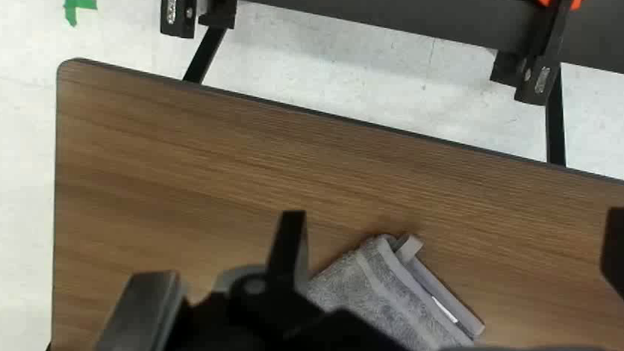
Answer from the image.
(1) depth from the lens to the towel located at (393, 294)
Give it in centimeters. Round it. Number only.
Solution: 55
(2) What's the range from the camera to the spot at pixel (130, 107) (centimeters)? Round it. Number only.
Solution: 54
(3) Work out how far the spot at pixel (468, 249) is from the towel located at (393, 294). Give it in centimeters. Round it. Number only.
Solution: 9
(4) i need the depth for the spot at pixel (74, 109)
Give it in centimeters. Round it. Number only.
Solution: 55
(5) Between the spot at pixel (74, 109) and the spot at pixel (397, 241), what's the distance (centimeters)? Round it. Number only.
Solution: 34
